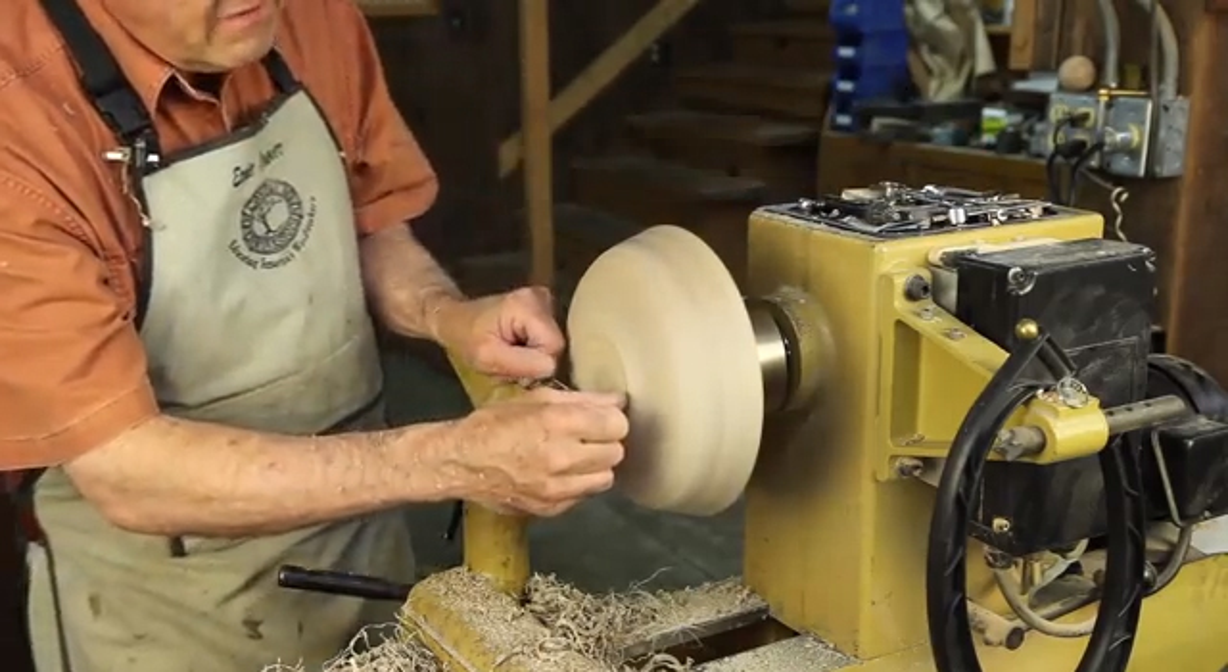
the lathe lever at column 340, row 584 distance from lens: 1.57 m
